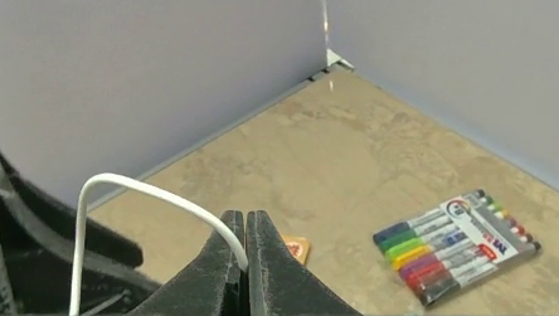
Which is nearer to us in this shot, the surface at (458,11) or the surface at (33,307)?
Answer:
That's the surface at (33,307).
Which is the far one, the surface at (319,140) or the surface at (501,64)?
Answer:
the surface at (319,140)
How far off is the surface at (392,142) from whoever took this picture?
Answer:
72.3 centimetres.
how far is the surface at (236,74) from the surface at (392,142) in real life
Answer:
approx 25.2 centimetres
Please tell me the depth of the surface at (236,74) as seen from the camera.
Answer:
Depth: 81.4 centimetres.
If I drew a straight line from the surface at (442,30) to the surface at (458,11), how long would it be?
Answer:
I'd say 4.0 centimetres.
